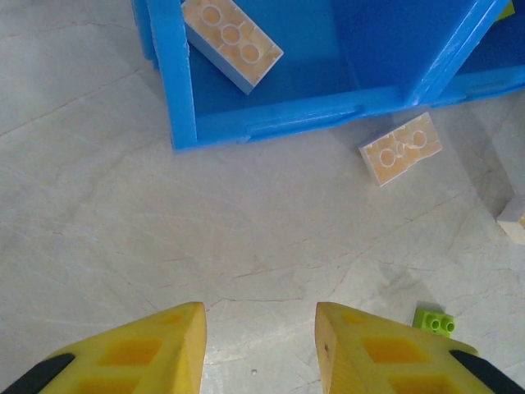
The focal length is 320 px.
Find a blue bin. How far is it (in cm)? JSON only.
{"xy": [362, 57], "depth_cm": 22.4}
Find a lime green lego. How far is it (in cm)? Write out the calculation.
Position in the image: (435, 322)
Endpoints: (414, 316), (454, 328)
Apparent size = √((454 - 414)² + (328 - 316)²) = 42 px
True size ≈ 3.5 cm
Distance = focal length · true size / apparent size = 320 · 3.5 / 42 = 26.7 cm
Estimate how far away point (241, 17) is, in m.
0.201
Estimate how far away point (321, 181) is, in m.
0.246
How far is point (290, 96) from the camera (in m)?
0.234
